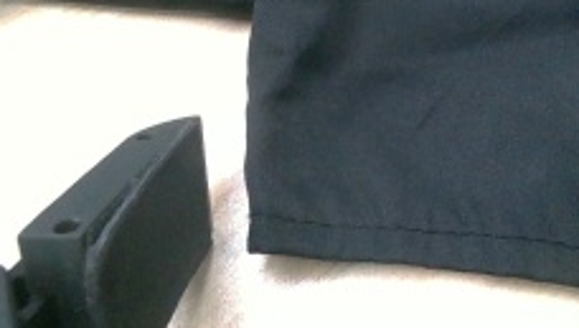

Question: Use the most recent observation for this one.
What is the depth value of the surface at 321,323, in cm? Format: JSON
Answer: {"value_cm": 9.9}

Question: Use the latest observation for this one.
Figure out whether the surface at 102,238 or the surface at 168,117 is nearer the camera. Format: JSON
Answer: {"value": "surface at 102,238"}

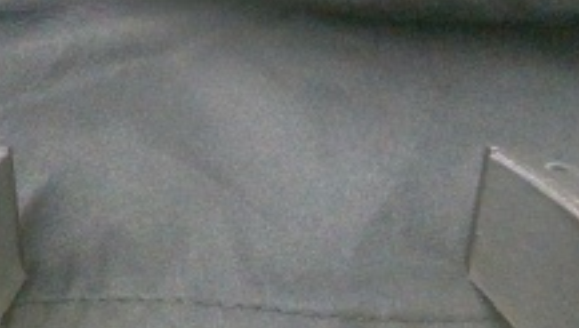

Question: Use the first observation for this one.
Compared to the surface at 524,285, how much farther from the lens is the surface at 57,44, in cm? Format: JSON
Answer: {"value_cm": 4.0}

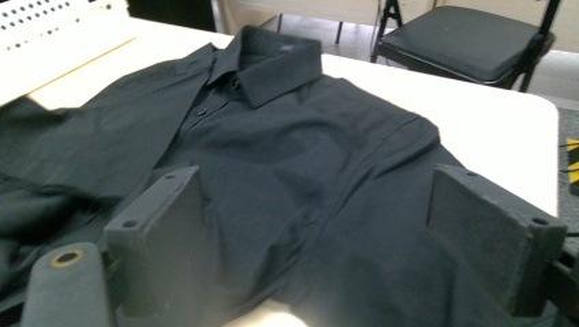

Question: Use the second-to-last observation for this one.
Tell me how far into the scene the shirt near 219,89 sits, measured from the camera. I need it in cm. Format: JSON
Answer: {"value_cm": 10.8}

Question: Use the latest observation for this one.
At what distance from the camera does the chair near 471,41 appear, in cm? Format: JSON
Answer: {"value_cm": 88.2}

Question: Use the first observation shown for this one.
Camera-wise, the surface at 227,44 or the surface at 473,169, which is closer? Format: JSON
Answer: {"value": "surface at 473,169"}

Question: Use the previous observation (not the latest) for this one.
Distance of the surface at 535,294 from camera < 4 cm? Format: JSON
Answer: {"value": false}

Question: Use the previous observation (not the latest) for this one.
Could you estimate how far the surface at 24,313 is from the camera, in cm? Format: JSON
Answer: {"value_cm": 8.8}

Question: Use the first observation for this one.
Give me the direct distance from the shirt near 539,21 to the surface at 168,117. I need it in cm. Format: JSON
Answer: {"value_cm": 7.4}

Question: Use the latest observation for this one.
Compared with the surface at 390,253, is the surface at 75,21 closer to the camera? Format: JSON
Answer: {"value": false}

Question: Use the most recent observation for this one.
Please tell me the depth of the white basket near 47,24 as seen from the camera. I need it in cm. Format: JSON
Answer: {"value_cm": 40.8}

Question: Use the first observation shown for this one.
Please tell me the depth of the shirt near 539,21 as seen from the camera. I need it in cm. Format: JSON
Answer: {"value_cm": 9.9}

